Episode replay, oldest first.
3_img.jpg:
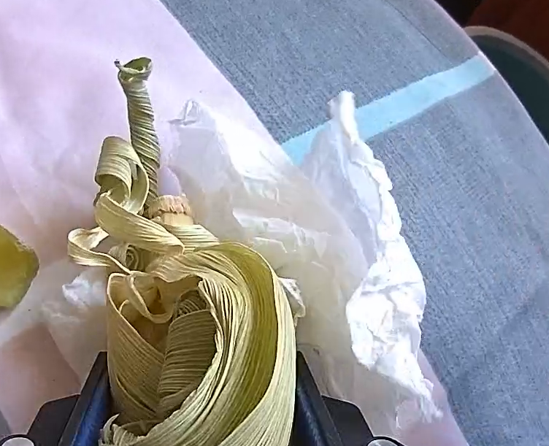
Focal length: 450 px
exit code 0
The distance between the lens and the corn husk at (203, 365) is 8.7 centimetres.
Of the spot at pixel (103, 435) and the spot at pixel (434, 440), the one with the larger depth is the spot at pixel (434, 440).
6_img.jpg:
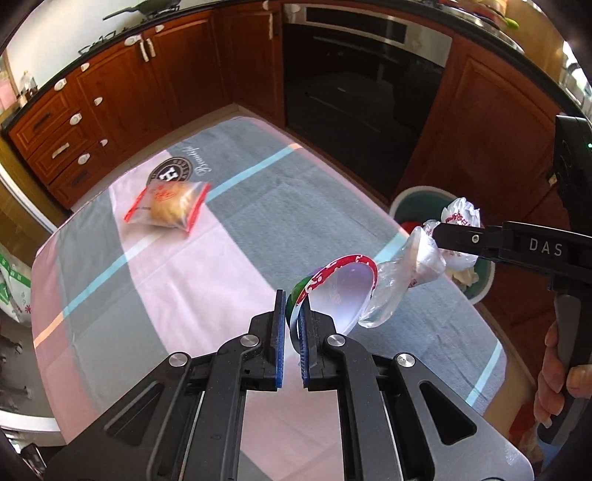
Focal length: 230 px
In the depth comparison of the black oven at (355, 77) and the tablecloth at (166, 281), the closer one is the tablecloth.
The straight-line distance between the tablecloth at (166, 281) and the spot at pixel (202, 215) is 9.2 centimetres.
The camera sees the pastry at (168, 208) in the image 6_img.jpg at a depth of 24.2 centimetres.
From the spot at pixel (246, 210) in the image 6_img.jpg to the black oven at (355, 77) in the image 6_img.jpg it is 57.1 centimetres.
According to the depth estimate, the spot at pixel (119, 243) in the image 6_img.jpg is 24.9 centimetres from the camera.
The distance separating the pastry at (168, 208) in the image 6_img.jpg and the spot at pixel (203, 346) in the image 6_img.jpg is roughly 16.0 centimetres.
